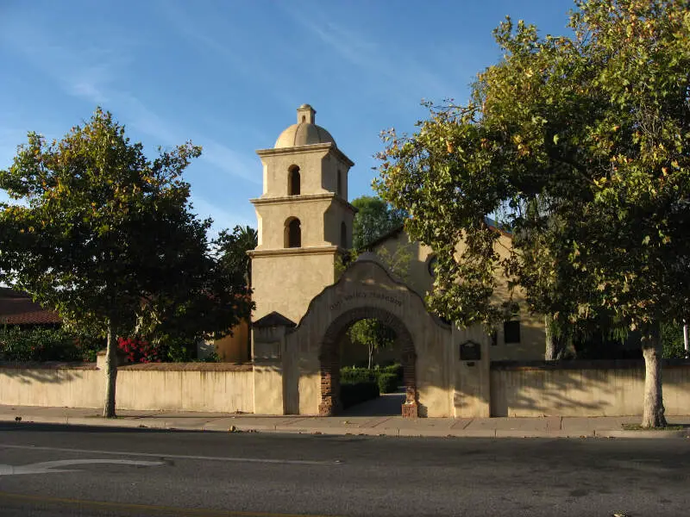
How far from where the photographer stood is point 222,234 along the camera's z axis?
20.7 meters

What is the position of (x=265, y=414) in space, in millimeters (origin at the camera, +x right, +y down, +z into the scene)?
(-2238, 4390, 20125)

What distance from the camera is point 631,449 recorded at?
1221 cm

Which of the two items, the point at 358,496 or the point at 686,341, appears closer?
the point at 358,496

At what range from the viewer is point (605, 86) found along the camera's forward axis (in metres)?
13.4

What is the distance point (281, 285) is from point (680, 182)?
22.4 metres

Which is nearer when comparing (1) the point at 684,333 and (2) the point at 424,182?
(2) the point at 424,182

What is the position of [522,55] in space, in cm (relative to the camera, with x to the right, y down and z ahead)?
(374, -428, 1513)

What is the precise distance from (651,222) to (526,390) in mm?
6611

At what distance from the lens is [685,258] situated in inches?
574

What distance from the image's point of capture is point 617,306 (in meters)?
14.0

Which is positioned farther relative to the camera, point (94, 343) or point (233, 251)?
point (94, 343)

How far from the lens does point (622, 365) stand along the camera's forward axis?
18.0 meters

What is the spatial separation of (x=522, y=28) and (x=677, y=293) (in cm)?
632

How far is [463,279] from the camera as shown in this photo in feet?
54.7

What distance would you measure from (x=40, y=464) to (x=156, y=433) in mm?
5359

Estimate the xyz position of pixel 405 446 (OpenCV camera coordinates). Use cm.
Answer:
(112, 347, 1323)

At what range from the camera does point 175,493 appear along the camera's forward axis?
8445 mm

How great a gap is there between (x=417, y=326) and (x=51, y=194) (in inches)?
405

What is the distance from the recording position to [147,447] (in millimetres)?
12930

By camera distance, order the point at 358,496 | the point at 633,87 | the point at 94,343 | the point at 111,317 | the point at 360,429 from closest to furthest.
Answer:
the point at 358,496 → the point at 633,87 → the point at 360,429 → the point at 111,317 → the point at 94,343

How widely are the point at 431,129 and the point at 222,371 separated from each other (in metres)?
10.1

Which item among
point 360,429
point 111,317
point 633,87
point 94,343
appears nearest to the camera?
point 633,87
